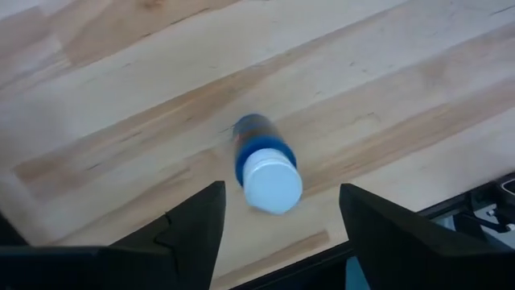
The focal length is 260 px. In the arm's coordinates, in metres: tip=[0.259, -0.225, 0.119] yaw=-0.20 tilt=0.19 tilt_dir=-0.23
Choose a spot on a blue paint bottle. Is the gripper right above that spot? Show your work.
Blue paint bottle: pixel (259, 153)
Going straight down, the gripper lands at: (278, 182)
Offset right in the picture ≈ -0.006 m
Offset up in the picture ≈ 0.007 m
Picture right, in the arm's axes = (cos(yaw), sin(yaw)) = (cos(-0.20), sin(-0.20)) = (0.980, -0.199)
Picture up, in the arm's axes = (-sin(yaw), cos(yaw)) = (0.199, 0.980)
Move = offset right × picture right + offset up × picture up = -0.006 × (0.980, -0.199) + 0.007 × (0.199, 0.980) = (-0.004, 0.008) m
Target = tip + move = (0.259, -0.225) + (-0.004, 0.008) = (0.255, -0.217) m
Distance to move = √((-0.004)² + 0.008²) = 0.009 m
Lined up (within 0.02 m)? 0.009 < 0.02, so yes
